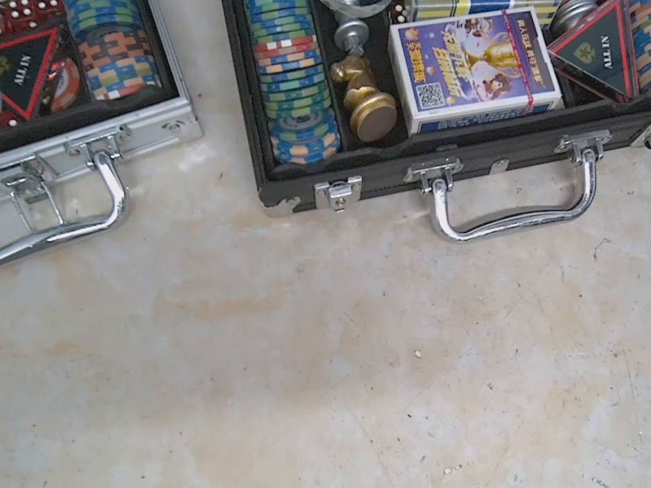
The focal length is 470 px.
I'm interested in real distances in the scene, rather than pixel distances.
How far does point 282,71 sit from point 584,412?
0.815 feet

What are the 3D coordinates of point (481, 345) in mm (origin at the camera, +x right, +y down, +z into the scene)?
(91, 56, 263)

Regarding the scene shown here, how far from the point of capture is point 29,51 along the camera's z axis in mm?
309

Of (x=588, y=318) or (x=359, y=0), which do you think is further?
(x=359, y=0)

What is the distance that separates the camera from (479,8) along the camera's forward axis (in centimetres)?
29.5

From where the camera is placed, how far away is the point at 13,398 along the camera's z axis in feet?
0.82

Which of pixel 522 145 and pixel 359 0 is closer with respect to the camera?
pixel 522 145

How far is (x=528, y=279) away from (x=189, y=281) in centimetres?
20.0

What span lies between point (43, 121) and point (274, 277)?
14.4cm

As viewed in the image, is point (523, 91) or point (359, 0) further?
point (359, 0)

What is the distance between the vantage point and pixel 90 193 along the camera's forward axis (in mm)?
297

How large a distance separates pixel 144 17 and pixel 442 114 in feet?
0.61

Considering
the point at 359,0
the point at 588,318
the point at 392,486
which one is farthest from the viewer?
the point at 359,0

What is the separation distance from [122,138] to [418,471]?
240 mm

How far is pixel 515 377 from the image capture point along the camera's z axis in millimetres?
257

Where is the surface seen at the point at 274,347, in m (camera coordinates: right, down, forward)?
(-0.028, 0.056, 0.261)

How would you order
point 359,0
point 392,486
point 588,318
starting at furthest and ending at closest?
point 359,0 > point 588,318 > point 392,486

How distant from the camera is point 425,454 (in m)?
0.24

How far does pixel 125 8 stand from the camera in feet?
0.98

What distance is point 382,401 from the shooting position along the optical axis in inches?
9.89

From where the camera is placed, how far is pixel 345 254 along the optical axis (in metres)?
0.28

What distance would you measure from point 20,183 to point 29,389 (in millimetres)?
108

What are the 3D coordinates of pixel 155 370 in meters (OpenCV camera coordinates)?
(-0.092, 0.066, 0.256)
